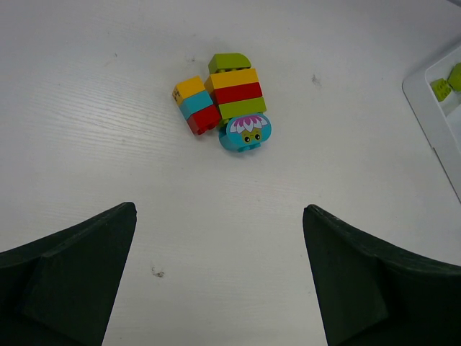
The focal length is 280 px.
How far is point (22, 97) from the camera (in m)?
0.300
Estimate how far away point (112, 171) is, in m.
0.324
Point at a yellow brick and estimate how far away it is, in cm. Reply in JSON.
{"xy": [191, 86], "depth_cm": 33.2}
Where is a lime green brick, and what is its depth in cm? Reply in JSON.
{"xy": [441, 88], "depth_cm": 49.5}
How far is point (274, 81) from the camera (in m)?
0.407
